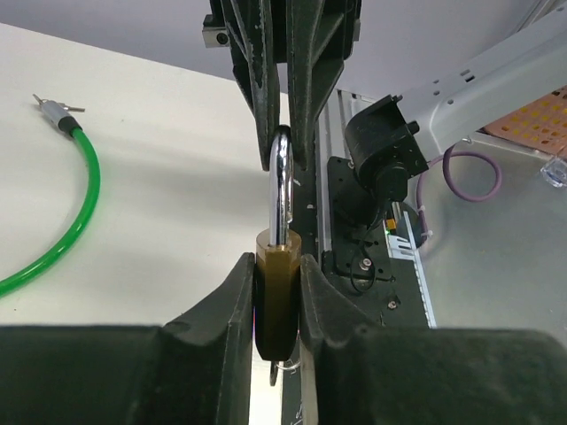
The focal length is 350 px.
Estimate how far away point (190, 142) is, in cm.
47.2
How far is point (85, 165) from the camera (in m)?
0.403
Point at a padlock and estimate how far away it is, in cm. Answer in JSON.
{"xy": [278, 243], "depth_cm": 11.7}
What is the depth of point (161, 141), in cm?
46.1
